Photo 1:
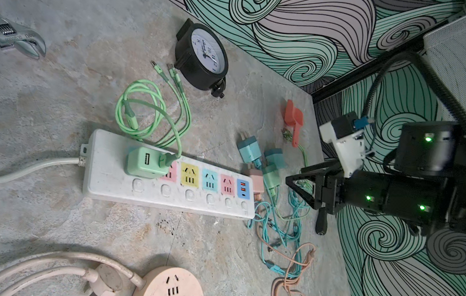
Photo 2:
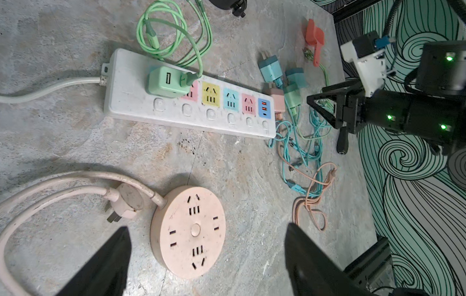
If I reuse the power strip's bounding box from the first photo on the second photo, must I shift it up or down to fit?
Up
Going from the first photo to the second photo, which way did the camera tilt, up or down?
Down
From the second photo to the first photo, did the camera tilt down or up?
Up
